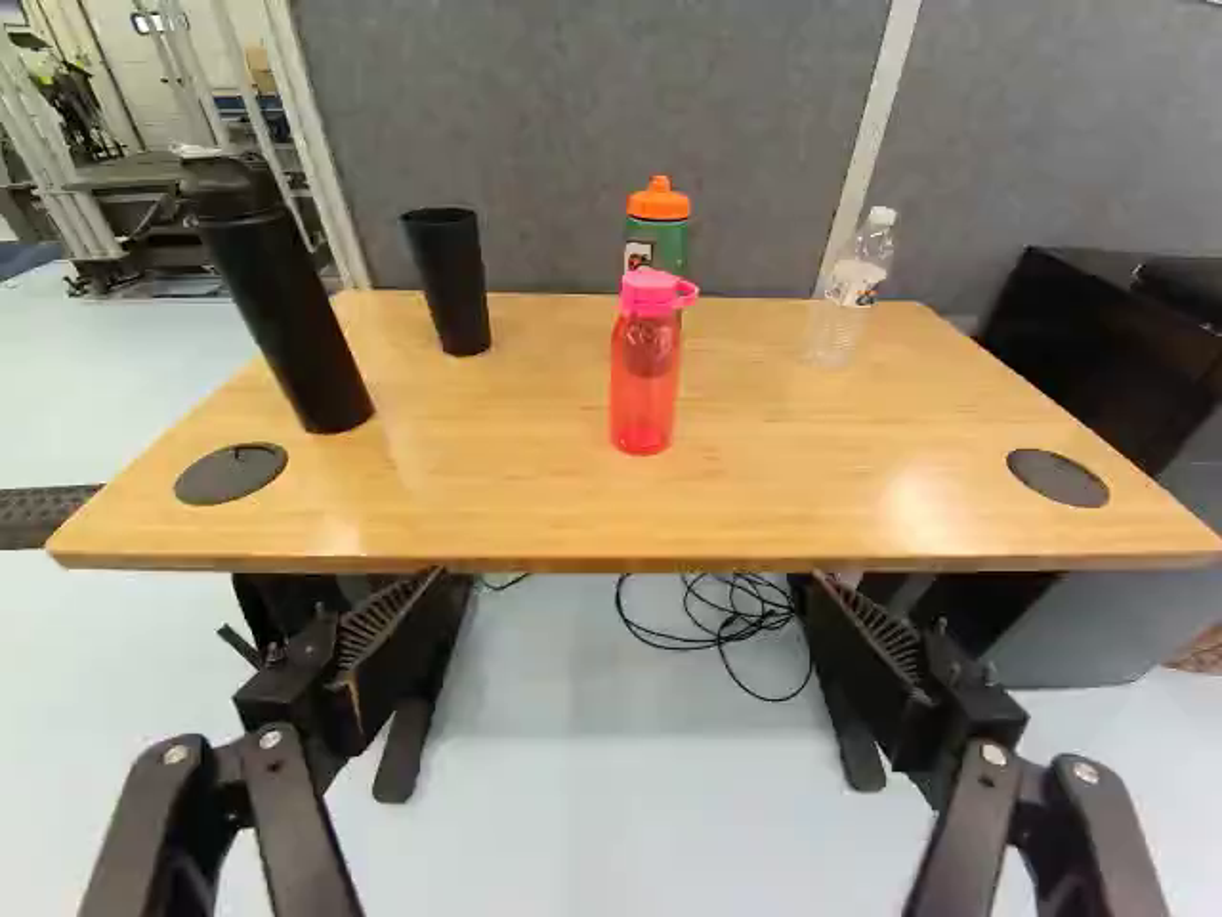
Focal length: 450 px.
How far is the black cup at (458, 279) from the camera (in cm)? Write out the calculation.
True size: about 7.4 cm
Endpoints: (422, 285), (483, 276)
Size in the image = sqrt((483 - 422)^2 + (285 - 276)^2) = 62 px
Depth = focal length * true size / size in the image = 450 * 7.4 / 62 = 53.7 cm
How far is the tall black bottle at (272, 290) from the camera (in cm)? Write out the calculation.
True size: about 6.9 cm
Endpoints: (240, 307), (314, 271)
Size in the image = sqrt((314 - 240)^2 + (307 - 271)^2) = 82 px
Depth = focal length * true size / size in the image = 450 * 6.9 / 82 = 37.9 cm
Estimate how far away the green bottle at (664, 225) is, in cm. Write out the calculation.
True size: about 6.4 cm
Endpoints: (627, 223), (686, 227)
Size in the image = sqrt((686 - 627)^2 + (227 - 223)^2) = 59 px
Depth = focal length * true size / size in the image = 450 * 6.4 / 59 = 48.8 cm
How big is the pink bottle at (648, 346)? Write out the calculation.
True size: about 17.1 cm
Endpoints: (629, 451), (662, 273)
Size in the image = sqrt((662 - 629)^2 + (451 - 273)^2) = 181 px
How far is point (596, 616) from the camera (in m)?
1.11
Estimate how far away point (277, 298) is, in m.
0.40
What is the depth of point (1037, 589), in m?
0.73
